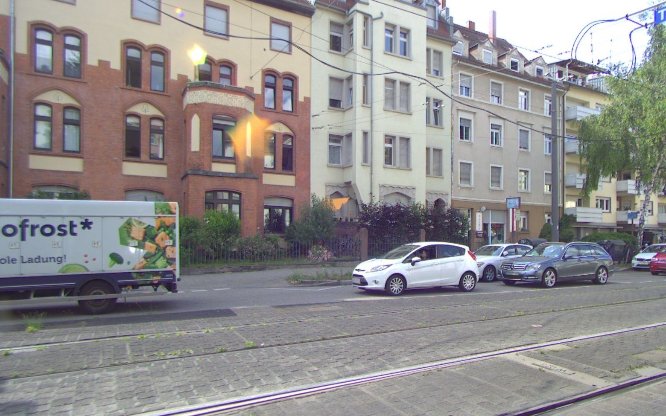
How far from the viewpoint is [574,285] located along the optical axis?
39.1 ft

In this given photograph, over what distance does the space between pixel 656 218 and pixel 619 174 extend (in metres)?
9.08

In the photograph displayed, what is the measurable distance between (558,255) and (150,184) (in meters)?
18.5

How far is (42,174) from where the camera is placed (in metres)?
19.4

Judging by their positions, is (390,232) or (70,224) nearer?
(70,224)

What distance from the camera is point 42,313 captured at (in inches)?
339

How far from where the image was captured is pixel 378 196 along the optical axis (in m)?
25.8

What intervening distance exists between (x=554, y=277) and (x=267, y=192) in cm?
1535

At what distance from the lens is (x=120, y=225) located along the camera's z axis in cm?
878

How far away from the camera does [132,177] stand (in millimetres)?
21074

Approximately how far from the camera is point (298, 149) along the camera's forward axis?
2524cm

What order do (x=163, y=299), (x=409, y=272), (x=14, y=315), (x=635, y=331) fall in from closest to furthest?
(x=635, y=331) → (x=14, y=315) → (x=163, y=299) → (x=409, y=272)

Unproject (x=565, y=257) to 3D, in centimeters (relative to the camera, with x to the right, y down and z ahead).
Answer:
(774, 158, 1374)

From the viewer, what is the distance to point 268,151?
29.7 m

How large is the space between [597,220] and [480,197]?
14.5 meters

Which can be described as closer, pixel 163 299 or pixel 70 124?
pixel 163 299

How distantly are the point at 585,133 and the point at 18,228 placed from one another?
88.7ft

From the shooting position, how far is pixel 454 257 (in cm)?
1222

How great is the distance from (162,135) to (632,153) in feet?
99.0

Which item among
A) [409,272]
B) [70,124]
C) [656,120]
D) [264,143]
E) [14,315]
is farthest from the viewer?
[264,143]

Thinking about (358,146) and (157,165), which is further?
(358,146)

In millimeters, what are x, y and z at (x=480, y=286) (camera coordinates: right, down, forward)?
(4420, 2274, 12439)

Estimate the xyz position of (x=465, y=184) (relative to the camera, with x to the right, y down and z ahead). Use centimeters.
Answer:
(996, -167, 3139)
